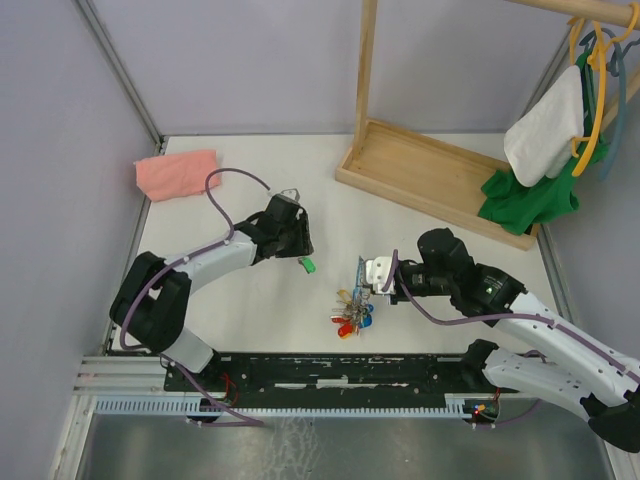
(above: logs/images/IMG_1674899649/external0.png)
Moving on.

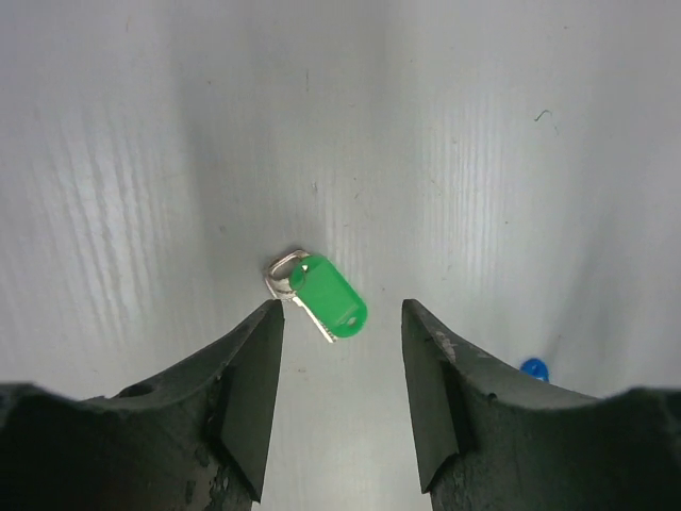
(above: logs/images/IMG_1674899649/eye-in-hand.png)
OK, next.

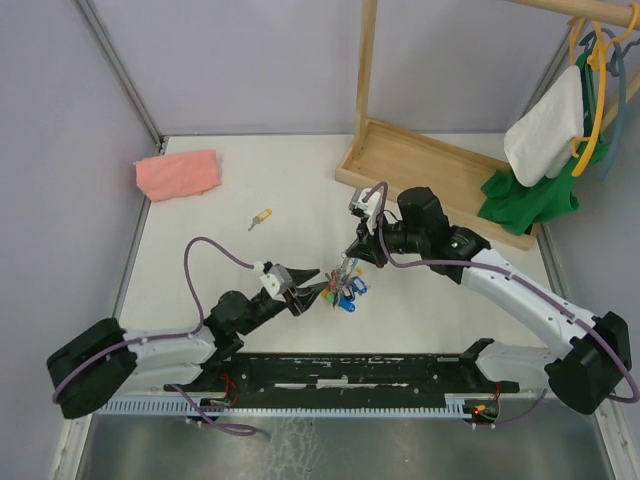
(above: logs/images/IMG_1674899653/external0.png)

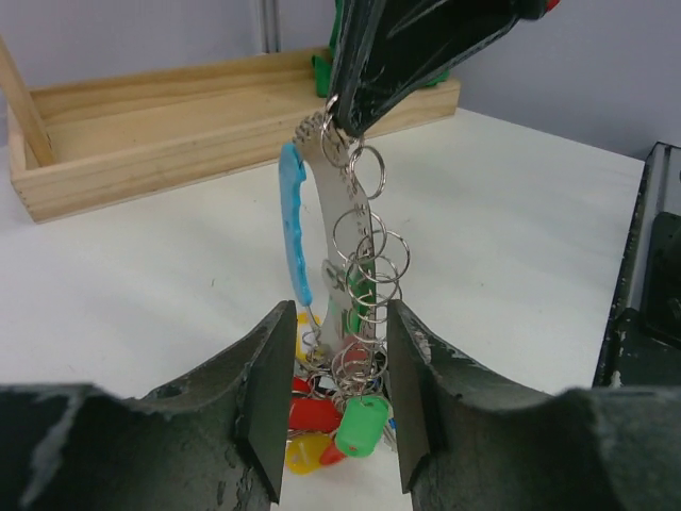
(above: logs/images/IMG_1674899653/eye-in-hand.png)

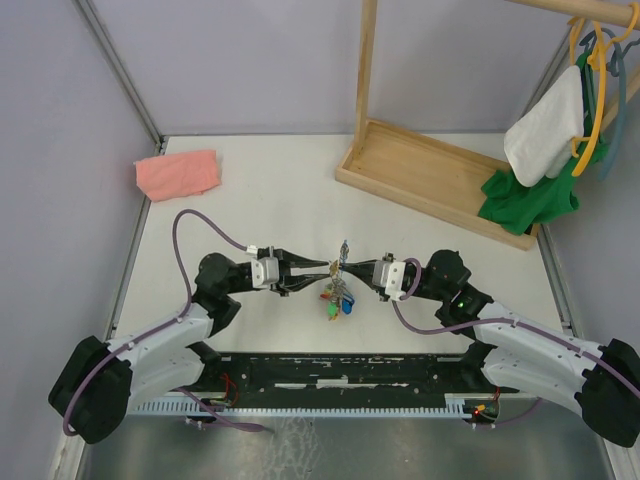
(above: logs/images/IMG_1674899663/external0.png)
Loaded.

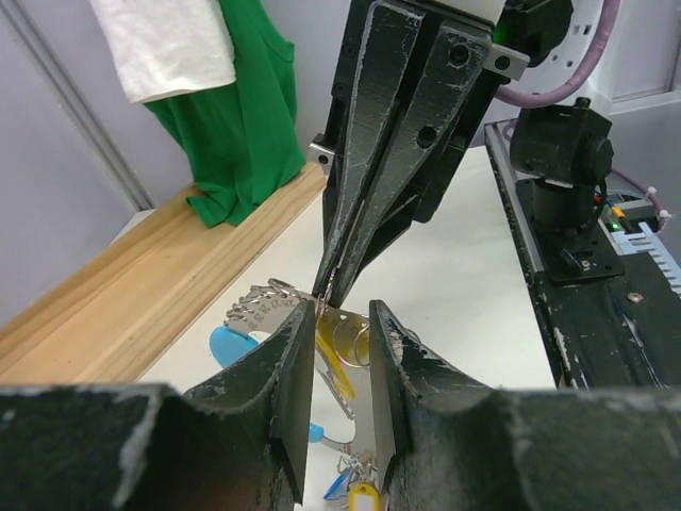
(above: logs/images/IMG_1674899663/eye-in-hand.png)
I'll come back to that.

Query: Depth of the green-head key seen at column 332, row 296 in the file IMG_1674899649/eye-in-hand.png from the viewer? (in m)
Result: ~0.195 m
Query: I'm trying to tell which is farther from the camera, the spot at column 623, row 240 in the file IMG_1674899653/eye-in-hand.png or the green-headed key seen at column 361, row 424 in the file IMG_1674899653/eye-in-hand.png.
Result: the spot at column 623, row 240 in the file IMG_1674899653/eye-in-hand.png
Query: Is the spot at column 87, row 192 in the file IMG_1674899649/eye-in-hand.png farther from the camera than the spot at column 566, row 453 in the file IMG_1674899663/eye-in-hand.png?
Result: yes
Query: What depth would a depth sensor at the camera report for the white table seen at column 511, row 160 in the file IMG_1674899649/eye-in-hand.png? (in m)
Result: ~0.210 m
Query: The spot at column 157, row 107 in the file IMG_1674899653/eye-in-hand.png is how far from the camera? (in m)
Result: ~0.605 m
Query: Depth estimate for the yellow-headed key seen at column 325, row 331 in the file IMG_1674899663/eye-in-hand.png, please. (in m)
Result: ~0.176 m
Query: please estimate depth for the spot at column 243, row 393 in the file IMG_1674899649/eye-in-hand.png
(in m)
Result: ~0.089 m
